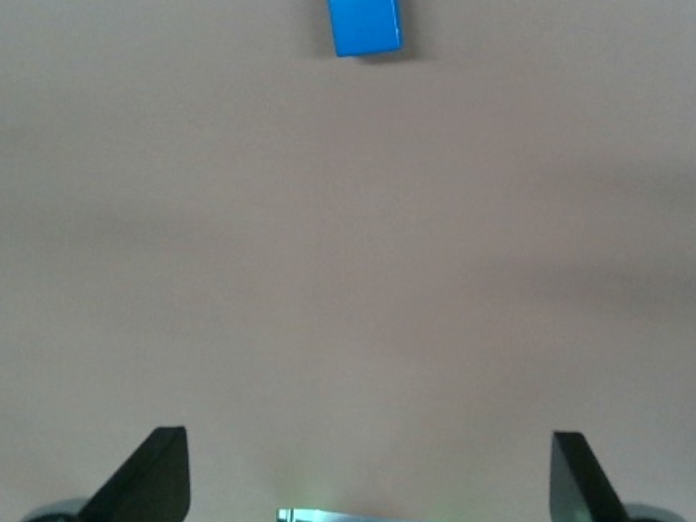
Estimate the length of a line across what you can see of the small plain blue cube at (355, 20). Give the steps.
Real size ≈ 5.2 cm
Edge pixels: (331, 23), (400, 15)
Size in the image = √((400 - 331)² + (23 - 15)²) = 69 px
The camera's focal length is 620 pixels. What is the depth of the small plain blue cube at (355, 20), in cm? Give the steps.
Distance from the camera = focal length · real size / size in the image = 620 · 5.2 / 69 = 46.7 cm
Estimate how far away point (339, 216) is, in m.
0.56
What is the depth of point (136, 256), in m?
0.57
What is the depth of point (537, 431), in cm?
63.4
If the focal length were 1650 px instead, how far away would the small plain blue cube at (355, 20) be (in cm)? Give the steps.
Distance from the camera = focal length · real size / size in the image = 1650 · 5.2 / 69 = 124.3 cm
